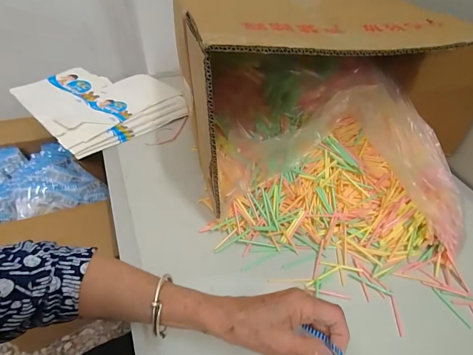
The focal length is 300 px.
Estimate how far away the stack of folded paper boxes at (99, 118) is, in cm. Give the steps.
Endpoints: (11, 89), (188, 114)
Actual size ~ 39.8 cm
Apparent size = sqrt((188 - 11)**2 + (114 - 89)**2) = 179 px
Distance = focal length * actual size / apparent size = 300 * 39.8 / 179 = 66.7 cm
